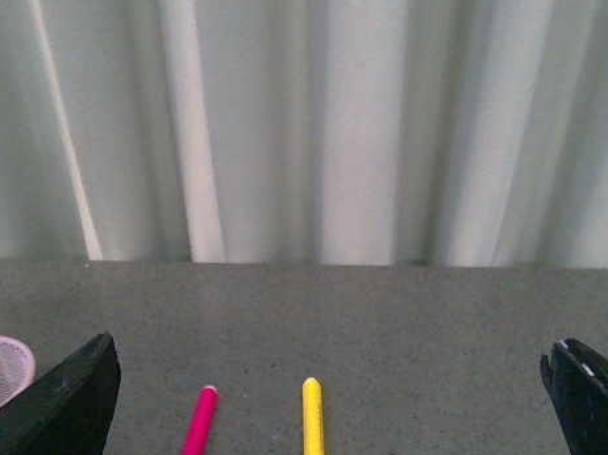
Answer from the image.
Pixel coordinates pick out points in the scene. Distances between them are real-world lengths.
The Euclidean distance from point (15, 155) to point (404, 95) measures 46.4 centimetres.
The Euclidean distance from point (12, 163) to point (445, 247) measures 54.5 centimetres.
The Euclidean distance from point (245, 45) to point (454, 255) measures 35.5 centimetres.
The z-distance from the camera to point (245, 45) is 53.1 centimetres.
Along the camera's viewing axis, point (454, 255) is 66.1 centimetres out.
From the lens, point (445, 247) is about 66.7 centimetres away.
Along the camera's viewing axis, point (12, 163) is 62.3 centimetres out.
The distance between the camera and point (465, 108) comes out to 57.9 centimetres.
